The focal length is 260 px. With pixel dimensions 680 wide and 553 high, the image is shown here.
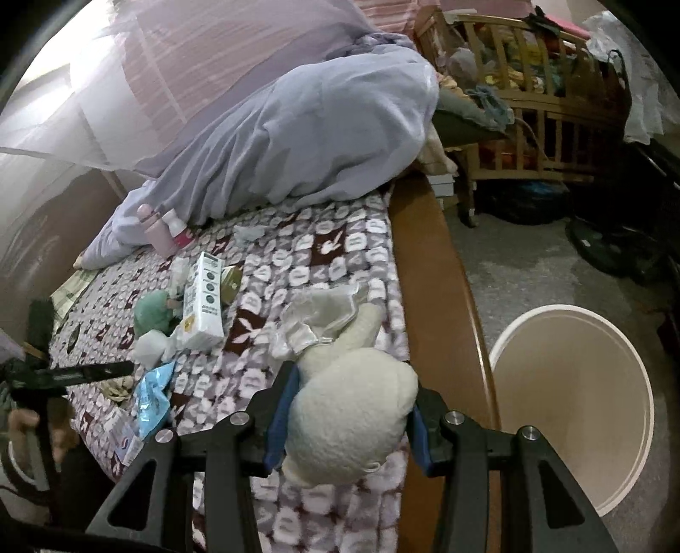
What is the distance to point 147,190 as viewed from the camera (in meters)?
0.58

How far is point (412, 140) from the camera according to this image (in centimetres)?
27.5

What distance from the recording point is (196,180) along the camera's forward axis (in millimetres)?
453

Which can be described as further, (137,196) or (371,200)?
(137,196)

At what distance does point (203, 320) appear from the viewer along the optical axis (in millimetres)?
261

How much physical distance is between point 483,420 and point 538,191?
99.3 cm

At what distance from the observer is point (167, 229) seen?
22.10 inches

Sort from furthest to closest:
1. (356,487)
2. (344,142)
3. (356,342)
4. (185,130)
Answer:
(185,130), (344,142), (356,487), (356,342)

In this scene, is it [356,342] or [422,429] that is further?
[356,342]

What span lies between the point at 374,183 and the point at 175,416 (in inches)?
14.61

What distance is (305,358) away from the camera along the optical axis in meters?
0.11

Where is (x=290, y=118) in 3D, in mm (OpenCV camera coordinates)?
(-68, -239, 277)

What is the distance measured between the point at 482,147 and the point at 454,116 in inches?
23.24

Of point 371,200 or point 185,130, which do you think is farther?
point 185,130

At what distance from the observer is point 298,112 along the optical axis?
0.888 ft

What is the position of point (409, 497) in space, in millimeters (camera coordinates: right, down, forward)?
(43, 125, 129)

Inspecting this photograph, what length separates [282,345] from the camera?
12.5cm

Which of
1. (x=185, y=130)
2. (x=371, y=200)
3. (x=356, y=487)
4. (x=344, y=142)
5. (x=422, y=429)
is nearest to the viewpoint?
(x=422, y=429)

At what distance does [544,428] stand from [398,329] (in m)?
0.39

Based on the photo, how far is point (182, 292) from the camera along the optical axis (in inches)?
11.87

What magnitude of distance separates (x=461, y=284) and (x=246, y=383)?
21.5 centimetres

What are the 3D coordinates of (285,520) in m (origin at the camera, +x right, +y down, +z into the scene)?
(-0.040, 0.153, 0.132)

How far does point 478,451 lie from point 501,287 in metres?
0.81
